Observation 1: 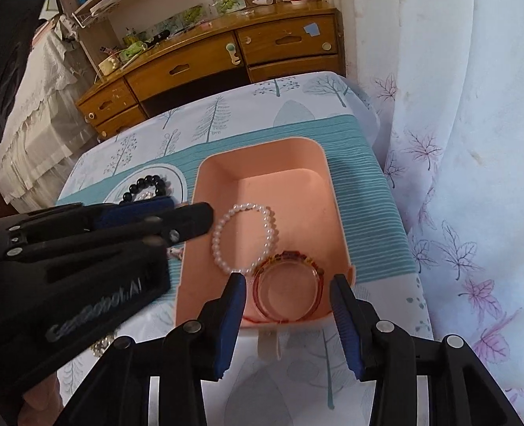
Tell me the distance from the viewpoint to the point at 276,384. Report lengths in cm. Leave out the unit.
15.5

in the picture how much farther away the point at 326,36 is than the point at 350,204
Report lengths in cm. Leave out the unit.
42.1

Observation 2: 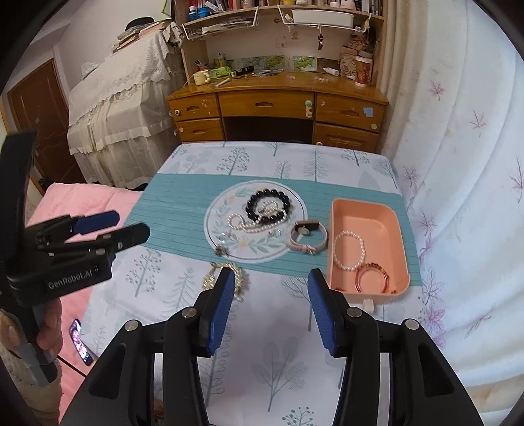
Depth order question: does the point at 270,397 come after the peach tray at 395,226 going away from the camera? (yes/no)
no

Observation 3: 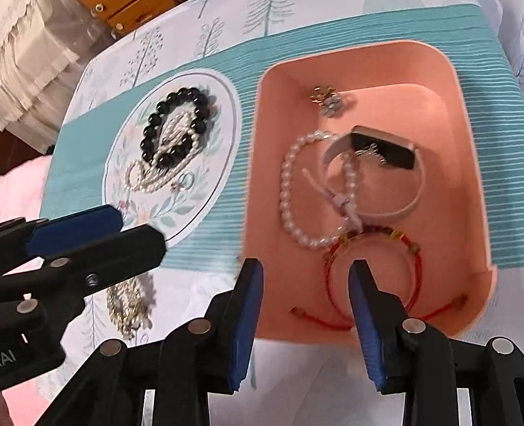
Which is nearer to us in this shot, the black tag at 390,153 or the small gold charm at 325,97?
black tag

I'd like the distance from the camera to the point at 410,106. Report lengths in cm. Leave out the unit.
18.5

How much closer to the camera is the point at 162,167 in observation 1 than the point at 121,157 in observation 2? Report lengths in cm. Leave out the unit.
82.9

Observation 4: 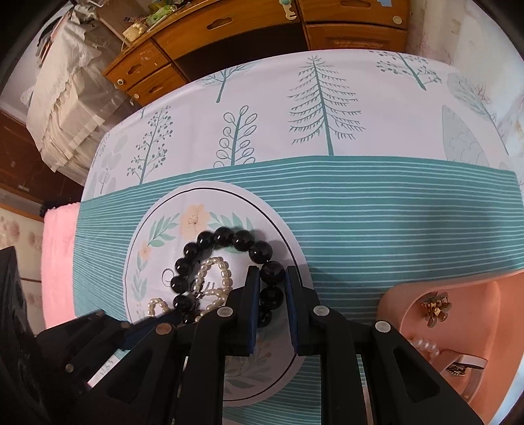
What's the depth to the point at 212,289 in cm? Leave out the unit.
14.2

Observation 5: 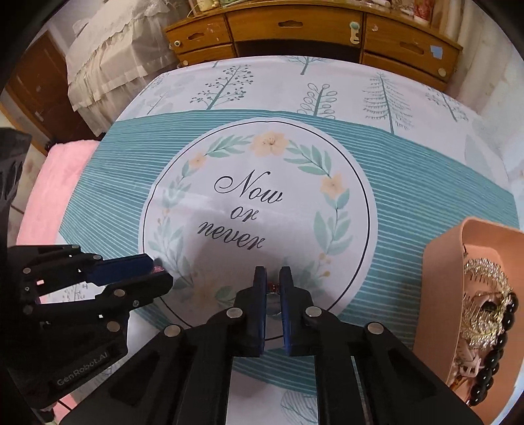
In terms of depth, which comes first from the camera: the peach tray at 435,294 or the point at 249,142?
peach tray at 435,294

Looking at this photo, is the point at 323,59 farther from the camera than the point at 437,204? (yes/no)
yes

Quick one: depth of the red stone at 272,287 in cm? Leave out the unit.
12.3

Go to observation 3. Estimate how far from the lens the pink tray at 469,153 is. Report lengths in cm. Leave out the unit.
12.6

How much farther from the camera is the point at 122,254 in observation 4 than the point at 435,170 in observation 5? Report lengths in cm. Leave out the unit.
4.9

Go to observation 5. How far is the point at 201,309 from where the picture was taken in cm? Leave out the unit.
12.9

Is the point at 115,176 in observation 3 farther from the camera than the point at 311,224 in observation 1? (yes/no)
yes

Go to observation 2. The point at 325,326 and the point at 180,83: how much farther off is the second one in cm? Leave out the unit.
92.5

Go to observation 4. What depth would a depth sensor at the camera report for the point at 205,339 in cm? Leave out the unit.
6.1

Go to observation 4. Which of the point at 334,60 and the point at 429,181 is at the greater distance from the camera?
point at 334,60

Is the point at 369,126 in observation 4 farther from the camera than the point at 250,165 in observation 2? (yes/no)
no

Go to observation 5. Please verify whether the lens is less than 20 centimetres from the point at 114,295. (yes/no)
yes

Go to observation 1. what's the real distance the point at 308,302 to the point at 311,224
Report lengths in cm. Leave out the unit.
7.5

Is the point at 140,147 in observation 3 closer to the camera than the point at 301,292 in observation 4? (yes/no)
no

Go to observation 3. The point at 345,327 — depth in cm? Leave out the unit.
17.1

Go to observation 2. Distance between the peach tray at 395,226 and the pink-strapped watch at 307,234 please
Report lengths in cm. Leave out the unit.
16.7

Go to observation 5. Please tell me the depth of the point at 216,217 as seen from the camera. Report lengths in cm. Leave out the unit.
15.2

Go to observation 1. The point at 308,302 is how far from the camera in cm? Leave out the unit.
18.3

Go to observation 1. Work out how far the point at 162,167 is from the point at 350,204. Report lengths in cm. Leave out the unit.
28.0

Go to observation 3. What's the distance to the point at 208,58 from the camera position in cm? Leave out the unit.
30.4

